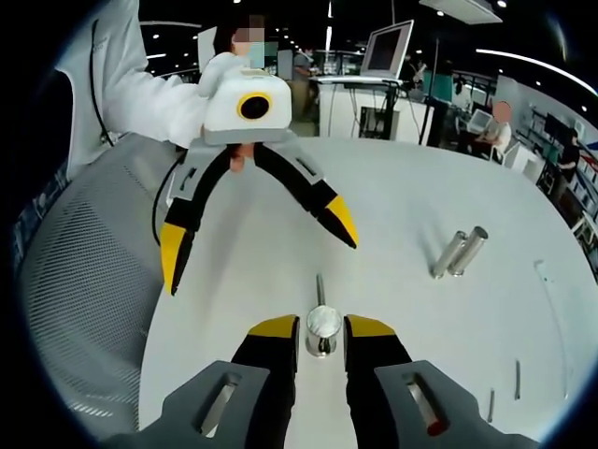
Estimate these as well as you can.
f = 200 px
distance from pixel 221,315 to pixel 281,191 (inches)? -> 7.9 in
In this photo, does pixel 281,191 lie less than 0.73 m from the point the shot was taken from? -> yes
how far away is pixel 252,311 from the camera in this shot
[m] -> 0.164 m
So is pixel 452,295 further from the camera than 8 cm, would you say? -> yes
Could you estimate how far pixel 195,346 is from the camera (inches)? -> 5.2 in
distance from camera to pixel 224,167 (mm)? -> 165 mm
